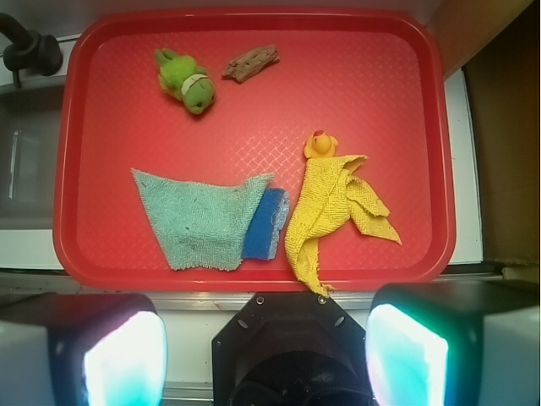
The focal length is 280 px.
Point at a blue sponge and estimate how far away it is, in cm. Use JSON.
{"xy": [268, 223], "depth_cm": 27.7}
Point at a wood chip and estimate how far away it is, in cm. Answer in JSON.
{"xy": [251, 63], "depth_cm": 30.5}
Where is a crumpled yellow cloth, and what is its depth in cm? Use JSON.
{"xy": [334, 207], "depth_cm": 27.5}
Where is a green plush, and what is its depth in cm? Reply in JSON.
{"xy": [187, 80], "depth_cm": 28.4}
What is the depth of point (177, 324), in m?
0.295
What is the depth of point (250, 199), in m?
0.276
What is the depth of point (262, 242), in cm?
27.7
